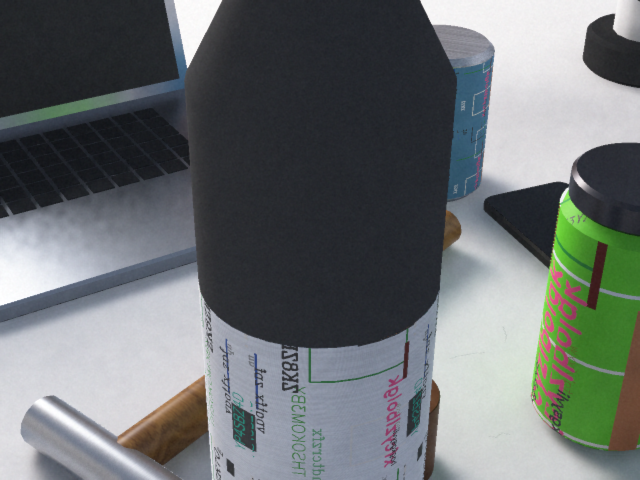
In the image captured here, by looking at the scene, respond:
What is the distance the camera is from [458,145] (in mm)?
692

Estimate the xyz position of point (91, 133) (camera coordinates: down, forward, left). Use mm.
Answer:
(-83, 782, 179)

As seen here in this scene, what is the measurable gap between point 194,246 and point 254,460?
29.8 centimetres

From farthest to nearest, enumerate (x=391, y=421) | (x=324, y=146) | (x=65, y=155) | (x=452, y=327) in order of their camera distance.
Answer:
(x=65, y=155)
(x=452, y=327)
(x=391, y=421)
(x=324, y=146)

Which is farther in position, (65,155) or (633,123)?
(633,123)

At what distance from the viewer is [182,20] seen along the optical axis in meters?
1.04

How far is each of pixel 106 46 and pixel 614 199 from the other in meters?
0.51

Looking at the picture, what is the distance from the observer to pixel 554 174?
75.7 cm

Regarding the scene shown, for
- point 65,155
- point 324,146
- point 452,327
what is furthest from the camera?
point 65,155

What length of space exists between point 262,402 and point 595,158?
8.49 inches

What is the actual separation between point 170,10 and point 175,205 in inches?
9.03

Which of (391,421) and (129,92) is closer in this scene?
(391,421)

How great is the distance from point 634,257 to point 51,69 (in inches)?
20.70

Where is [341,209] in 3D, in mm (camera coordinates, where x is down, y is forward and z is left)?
(-9, 300, -6)

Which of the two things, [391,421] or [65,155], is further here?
[65,155]

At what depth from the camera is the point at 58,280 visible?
0.61m

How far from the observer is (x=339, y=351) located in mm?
329

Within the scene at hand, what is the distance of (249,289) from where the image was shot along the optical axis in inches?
12.70

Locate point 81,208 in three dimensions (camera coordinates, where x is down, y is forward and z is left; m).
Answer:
(-0.022, 0.685, 0.164)

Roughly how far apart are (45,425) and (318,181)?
0.841ft

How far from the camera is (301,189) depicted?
0.30 meters

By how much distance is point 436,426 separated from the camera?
47.6cm

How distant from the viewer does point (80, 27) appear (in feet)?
2.65
